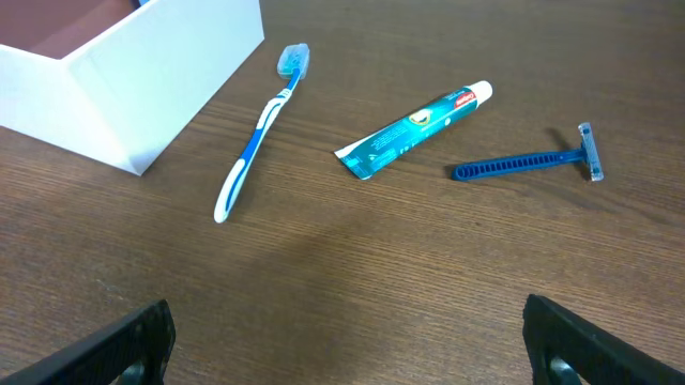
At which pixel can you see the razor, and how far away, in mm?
[526, 163], 260 mm

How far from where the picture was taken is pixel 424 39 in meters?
0.362

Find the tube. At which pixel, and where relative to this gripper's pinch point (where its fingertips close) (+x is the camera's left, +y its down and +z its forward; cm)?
(412, 127), offset (-5.6, -8.3, 16.8)

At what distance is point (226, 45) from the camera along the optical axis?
291 mm

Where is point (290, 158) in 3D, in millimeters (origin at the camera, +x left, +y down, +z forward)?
(37, -24, 262)

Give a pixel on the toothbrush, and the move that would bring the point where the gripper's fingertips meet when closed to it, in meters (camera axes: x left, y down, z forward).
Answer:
(257, 139), offset (0.060, -0.073, 0.162)

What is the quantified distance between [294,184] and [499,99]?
0.656ft

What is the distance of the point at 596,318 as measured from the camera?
199mm

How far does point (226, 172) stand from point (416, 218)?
13.9 cm

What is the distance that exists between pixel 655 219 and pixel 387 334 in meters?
0.208

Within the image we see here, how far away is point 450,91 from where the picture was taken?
0.313 metres

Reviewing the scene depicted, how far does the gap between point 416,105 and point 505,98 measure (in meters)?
0.083

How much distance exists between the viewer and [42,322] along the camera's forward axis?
0.188 meters

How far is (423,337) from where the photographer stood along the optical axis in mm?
191

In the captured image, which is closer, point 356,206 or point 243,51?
point 356,206

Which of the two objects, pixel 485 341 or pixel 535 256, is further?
pixel 535 256

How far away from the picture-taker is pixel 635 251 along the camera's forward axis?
0.225 metres

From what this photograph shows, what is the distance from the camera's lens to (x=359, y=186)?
24.8cm

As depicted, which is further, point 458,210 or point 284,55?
point 284,55

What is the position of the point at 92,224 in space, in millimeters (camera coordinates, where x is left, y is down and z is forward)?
(161, 21, 224)
